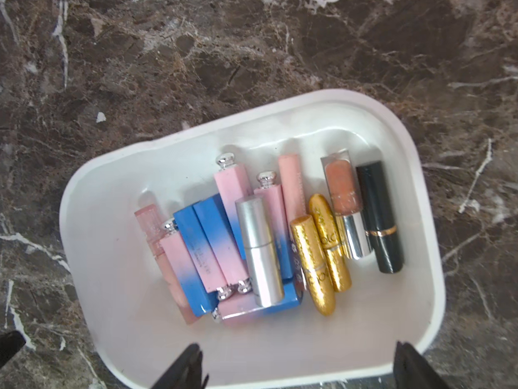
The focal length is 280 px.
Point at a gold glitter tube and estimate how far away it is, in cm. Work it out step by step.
Pixel: (317, 205)
Endpoints: (315, 194), (345, 290)
Size in pixels = √((345 - 315)² + (290 - 194)²) = 101 px
True size ≈ 7.4 cm
Depth = focal length × true size / size in pixels = 280 × 7.4 / 101 = 20.5 cm
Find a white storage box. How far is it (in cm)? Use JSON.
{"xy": [298, 347], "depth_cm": 19.3}
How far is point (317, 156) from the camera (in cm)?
22.5
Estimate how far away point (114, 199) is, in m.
0.210
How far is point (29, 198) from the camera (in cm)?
28.0
